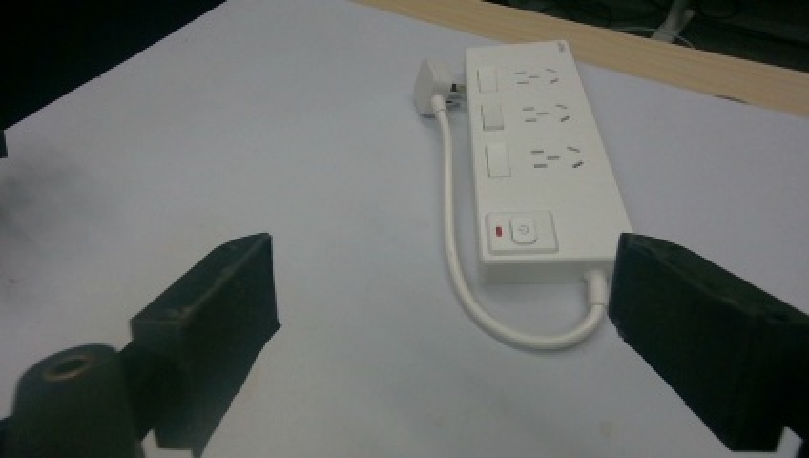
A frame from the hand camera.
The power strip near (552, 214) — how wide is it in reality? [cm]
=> 8.4 cm
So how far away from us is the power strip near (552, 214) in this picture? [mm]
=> 242 mm
